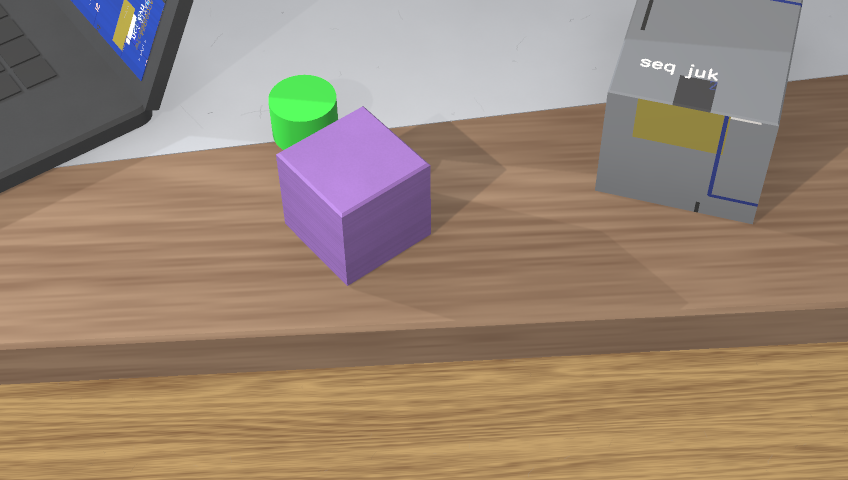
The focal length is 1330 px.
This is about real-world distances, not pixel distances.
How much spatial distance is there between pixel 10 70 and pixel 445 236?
0.780 ft

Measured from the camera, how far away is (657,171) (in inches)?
23.66

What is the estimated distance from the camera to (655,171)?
1.973ft

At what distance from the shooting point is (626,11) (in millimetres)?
707

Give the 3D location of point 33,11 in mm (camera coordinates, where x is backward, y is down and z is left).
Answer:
(-693, -119, 203)

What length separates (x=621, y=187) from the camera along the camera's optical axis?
0.615 metres

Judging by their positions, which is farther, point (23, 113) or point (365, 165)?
point (23, 113)

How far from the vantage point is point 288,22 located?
704mm

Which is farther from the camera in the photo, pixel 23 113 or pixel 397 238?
pixel 23 113

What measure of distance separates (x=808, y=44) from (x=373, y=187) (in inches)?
10.46

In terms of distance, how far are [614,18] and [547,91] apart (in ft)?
0.222

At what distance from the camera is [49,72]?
2.167ft

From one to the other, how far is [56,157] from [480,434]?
0.774 metres

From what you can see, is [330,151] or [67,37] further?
[67,37]

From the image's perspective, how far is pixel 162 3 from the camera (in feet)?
2.048

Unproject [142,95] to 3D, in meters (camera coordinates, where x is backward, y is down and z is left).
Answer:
(-0.646, -0.070, 0.136)

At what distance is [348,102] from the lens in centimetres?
66.3
